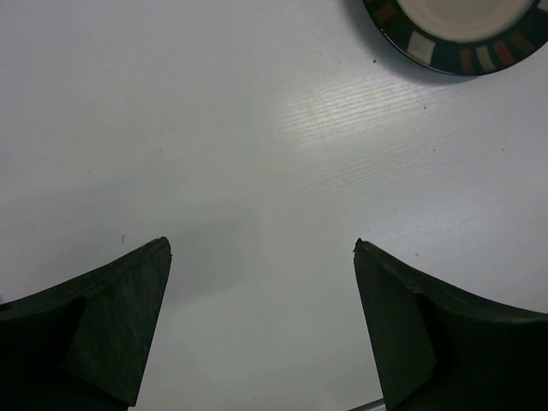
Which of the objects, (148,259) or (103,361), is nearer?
(103,361)

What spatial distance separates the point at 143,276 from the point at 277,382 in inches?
12.12

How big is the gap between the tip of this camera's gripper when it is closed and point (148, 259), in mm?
48

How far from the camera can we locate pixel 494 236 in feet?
1.200

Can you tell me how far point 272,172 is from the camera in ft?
1.083

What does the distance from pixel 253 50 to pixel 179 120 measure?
0.311 feet

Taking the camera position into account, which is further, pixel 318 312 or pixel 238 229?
pixel 318 312

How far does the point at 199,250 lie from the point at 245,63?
0.185 meters

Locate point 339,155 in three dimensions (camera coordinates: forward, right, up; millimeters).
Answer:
(334, 62, 50)

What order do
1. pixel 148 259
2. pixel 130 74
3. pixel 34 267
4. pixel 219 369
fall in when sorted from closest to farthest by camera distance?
1. pixel 148 259
2. pixel 130 74
3. pixel 34 267
4. pixel 219 369

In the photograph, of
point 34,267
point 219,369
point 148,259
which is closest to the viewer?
point 148,259

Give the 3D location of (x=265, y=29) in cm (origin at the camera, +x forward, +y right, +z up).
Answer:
(30.8, -1.1, 16.3)

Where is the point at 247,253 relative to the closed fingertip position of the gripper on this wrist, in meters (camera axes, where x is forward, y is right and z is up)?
(0.192, -0.024, -0.029)

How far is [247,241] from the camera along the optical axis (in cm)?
34.0

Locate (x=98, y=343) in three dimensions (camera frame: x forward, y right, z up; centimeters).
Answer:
(8.9, -4.8, -3.7)

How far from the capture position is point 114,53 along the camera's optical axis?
299mm

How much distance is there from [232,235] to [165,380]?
0.577 ft

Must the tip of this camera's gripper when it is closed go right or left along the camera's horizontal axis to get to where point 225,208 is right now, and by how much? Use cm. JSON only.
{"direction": "left", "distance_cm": 4.4}

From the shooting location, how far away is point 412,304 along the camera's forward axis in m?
0.087

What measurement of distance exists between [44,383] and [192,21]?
310 millimetres

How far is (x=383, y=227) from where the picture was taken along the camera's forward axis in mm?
351

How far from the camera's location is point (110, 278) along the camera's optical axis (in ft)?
0.318

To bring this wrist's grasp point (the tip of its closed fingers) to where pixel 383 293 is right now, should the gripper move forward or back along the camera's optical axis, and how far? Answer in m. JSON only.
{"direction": "back", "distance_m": 0.039}

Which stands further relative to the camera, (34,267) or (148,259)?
(34,267)

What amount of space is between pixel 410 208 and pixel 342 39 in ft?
0.594

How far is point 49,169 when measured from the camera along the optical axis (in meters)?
0.310

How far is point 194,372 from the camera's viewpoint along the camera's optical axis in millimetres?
358
